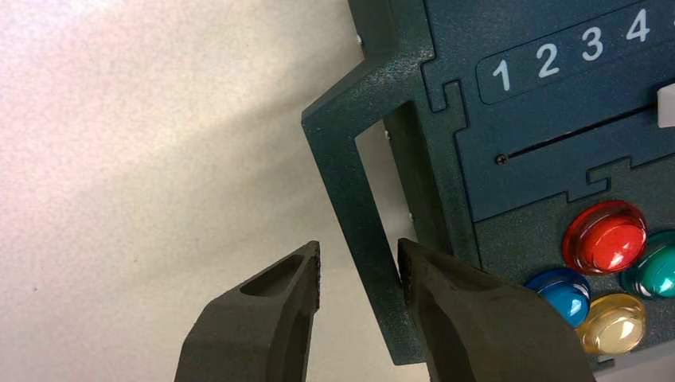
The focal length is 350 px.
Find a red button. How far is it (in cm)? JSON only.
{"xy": [606, 236], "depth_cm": 12.7}
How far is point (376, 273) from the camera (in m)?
0.128
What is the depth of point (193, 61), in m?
0.179
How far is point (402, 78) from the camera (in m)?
0.106
